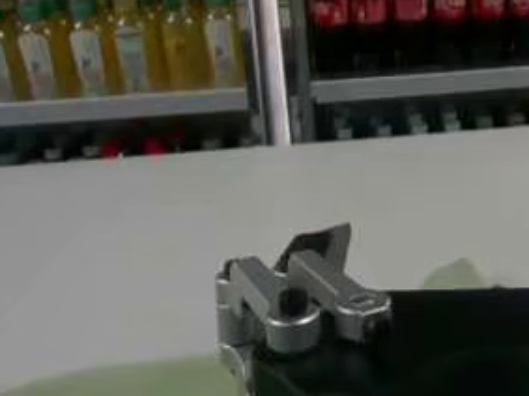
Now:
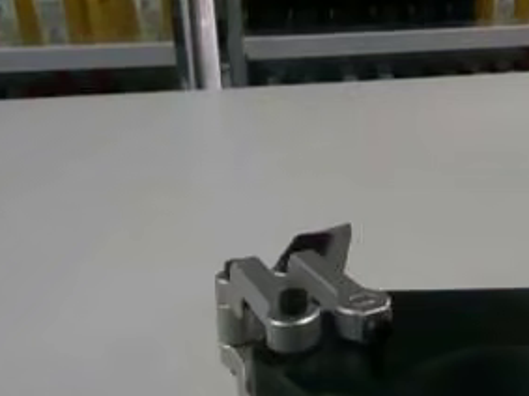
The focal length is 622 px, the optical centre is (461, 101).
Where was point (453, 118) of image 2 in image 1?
[526, 174]
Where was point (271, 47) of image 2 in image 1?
[338, 90]
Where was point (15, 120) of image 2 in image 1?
[105, 181]
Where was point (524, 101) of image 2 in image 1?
out of view
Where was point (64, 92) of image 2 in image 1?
[144, 136]
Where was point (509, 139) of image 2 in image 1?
out of view
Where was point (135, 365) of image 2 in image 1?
out of view
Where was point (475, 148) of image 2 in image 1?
out of view
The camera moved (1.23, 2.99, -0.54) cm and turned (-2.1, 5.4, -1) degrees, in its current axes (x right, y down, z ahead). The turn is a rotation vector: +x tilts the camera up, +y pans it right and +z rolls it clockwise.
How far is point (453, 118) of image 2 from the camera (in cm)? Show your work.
In image 1: (526, 174)
Lens distortion: small
Without the rotation = (526, 174) rotated by (2.1, -5.4, 1) degrees = (466, 151)
Parallax in y = 151 - 118 = 33 px
Pixels from centre = 151 - 101 = 50 px
Depth = (focal length * move down - pixels from centre * move ahead) / parallax = (622 * 2.99 - 50 * (-0.54)) / 33 = (1859.78 - (-27)) / 33 = 1886.78 / 33 = 57.2 cm
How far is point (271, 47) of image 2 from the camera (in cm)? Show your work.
In image 1: (338, 90)
Lens distortion: small
Without the rotation = (338, 90) rotated by (2.1, -5.4, 1) degrees = (276, 64)
Parallax in y = 64 - 47 = 17 px
Pixels from centre = 64 - 101 = -37 px
Depth = (focal length * move down - pixels from centre * move ahead) / parallax = (622 * 2.99 - (-37) * (-0.54)) / 17 = (1859.78 - 19.98) / 17 = 1839.8 / 17 = 108.2 cm
